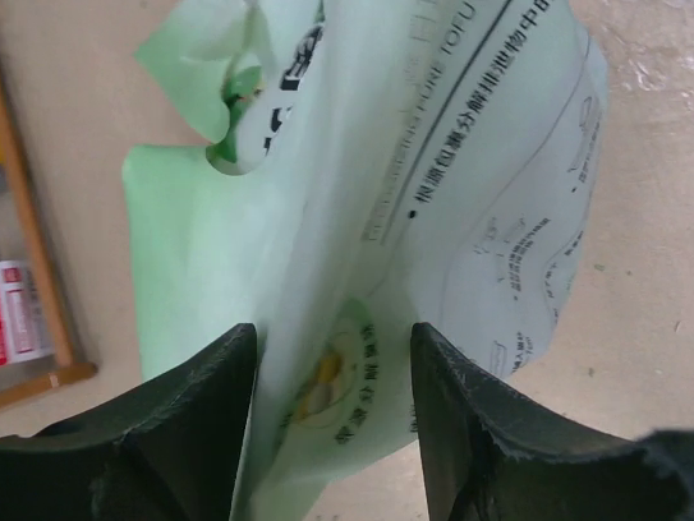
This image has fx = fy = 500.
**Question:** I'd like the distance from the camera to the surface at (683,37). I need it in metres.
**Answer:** 0.243 m.

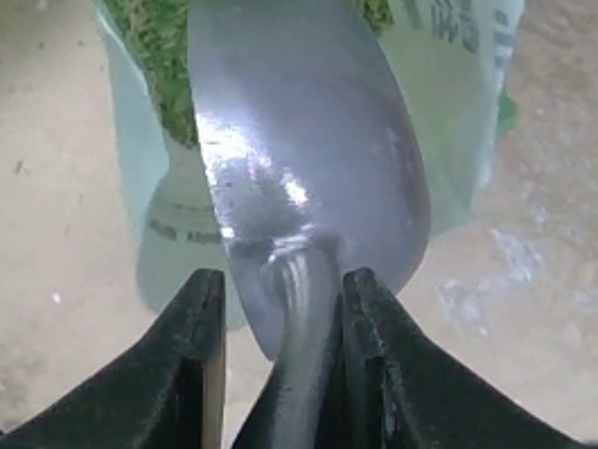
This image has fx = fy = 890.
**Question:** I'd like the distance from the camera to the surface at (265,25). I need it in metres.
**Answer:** 0.172 m.

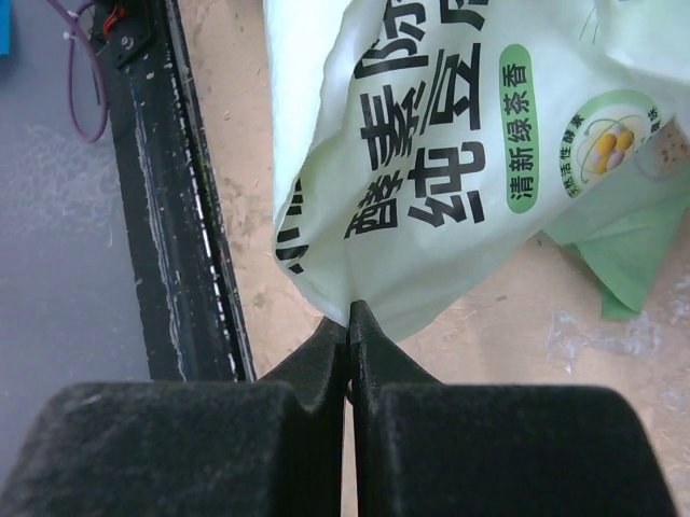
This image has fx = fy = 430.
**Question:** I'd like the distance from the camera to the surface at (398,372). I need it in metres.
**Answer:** 0.085 m.

